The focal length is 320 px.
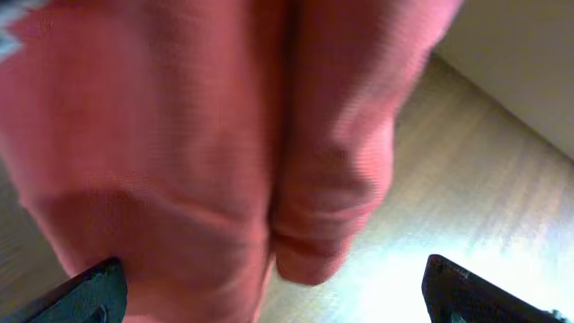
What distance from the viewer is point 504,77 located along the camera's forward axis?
66.0cm

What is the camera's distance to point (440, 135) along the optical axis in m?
0.59

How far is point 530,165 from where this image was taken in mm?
613

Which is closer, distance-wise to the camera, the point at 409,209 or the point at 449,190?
the point at 409,209

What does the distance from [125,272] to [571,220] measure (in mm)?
720

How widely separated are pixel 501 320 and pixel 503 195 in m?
0.59

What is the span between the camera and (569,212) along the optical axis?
577mm

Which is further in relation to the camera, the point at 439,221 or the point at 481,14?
the point at 481,14

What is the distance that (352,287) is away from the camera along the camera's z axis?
40.6 cm

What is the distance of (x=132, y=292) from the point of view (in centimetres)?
10.5

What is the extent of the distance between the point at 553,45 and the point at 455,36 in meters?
0.17

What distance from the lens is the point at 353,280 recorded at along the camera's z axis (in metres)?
0.41

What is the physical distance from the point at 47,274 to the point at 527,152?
0.79 m

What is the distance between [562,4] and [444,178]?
355 mm

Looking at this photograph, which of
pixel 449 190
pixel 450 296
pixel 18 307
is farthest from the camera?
pixel 449 190

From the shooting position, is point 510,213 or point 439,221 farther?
point 510,213

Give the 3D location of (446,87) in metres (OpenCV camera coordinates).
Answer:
(0.326, -0.150, 0.666)

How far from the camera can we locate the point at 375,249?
1.448ft

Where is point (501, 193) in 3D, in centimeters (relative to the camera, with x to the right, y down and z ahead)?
(36.4, 5.4, 55.6)

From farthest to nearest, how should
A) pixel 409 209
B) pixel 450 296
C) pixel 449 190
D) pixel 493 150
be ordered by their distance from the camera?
1. pixel 493 150
2. pixel 449 190
3. pixel 409 209
4. pixel 450 296

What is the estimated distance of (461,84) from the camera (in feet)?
2.25

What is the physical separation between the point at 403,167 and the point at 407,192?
0.04 meters

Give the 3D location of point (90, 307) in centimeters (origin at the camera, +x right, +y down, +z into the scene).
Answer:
(-4.8, 3.6, 7.6)
